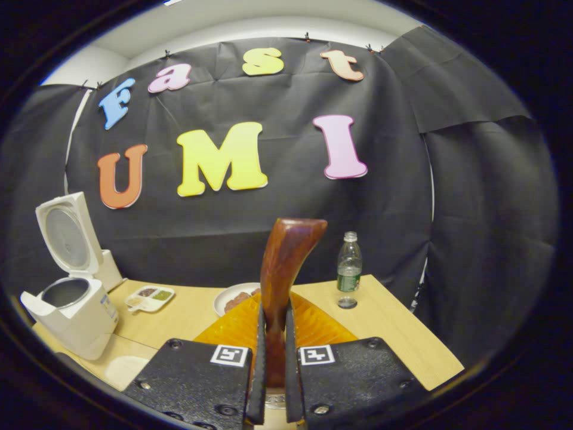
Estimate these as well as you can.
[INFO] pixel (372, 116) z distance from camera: 69.1 centimeters.
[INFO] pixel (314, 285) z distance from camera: 58.8 centimeters.
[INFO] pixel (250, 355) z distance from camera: 5.9 centimeters.
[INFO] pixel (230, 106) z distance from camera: 65.3 centimeters.
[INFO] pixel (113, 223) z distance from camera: 60.1 centimeters.
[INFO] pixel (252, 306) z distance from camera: 11.4 centimeters.
